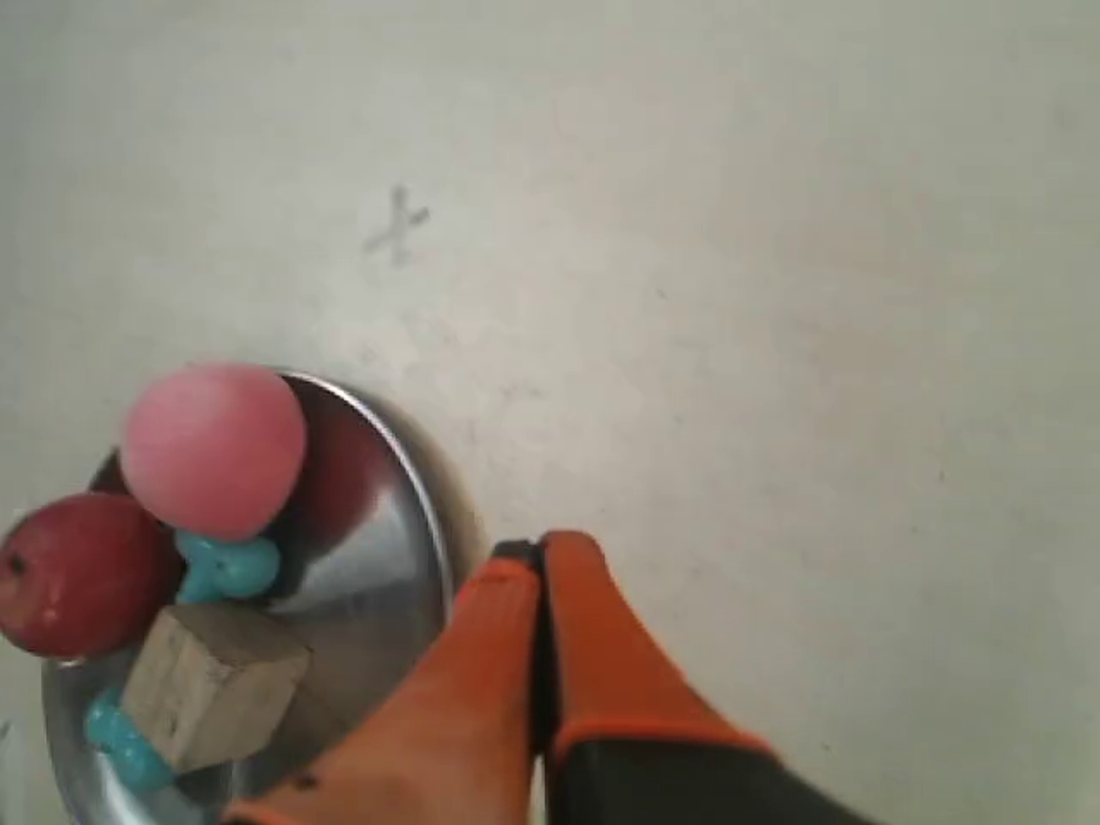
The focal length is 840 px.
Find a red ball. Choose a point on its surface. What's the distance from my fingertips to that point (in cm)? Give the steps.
Where the fingertips would meet: at (543, 601), depth ~ 12.0 cm
Red ball: at (215, 433), depth ~ 36.0 cm
Forward = object depth - fingertip depth = 36.0 - 12.0 = 24.0 cm
Right of the fingertips ~ -14.0 cm
Down from the fingertips ~ -0.8 cm
Distance = sqrt(forward**2 + right**2 + down**2) = sqrt(24.0**2 + (-14.0)**2 + (-0.8)**2) = 27.8 cm
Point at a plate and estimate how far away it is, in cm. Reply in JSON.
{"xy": [365, 588], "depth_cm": 38.8}
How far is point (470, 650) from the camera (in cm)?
8.6
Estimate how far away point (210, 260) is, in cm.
49.1
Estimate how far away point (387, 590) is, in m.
0.38
